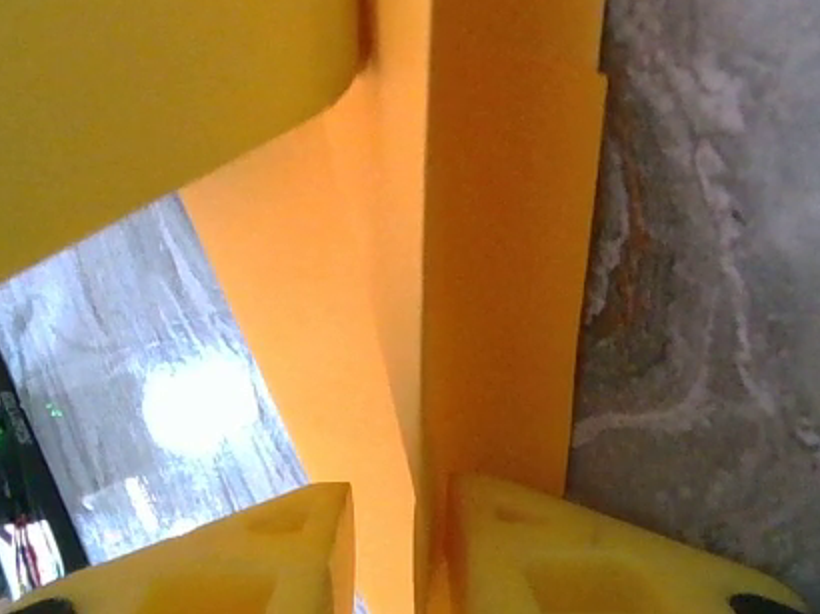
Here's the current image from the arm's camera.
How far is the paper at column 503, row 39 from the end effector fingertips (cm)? roughly 6 centimeters
